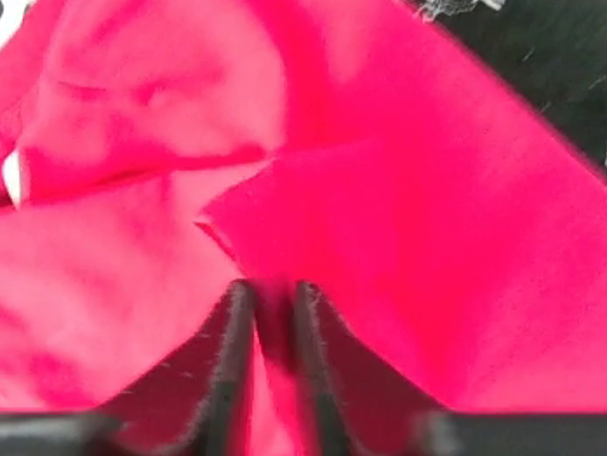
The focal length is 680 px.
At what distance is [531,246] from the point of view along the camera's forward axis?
0.180 m

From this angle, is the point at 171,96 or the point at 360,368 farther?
the point at 171,96

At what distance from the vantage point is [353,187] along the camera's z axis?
176 mm

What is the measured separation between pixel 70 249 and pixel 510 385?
12.7 centimetres

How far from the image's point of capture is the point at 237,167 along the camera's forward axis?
0.183m

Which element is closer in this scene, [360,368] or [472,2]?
[360,368]

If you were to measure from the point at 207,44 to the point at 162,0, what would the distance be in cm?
1.5

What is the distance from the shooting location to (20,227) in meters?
0.188

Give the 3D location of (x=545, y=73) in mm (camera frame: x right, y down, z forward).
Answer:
(64, -41, 181)

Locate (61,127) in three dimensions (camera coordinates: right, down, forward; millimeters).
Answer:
(-66, -27, 182)

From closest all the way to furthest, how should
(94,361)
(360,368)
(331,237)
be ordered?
(360,368), (331,237), (94,361)

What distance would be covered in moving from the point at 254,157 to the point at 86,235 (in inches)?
2.09

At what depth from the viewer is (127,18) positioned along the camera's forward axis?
170 millimetres

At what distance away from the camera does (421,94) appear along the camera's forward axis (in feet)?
0.589

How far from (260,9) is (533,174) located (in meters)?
0.082

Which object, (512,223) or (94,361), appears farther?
(94,361)

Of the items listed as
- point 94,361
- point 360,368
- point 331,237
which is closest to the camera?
point 360,368

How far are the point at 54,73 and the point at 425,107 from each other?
0.097m

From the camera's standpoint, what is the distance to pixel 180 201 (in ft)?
0.626

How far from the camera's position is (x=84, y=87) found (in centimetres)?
17.6

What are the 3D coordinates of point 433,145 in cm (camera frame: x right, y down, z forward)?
(3.4, -2.2, 18.1)

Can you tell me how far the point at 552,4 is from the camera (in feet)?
0.584

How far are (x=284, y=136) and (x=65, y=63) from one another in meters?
0.060
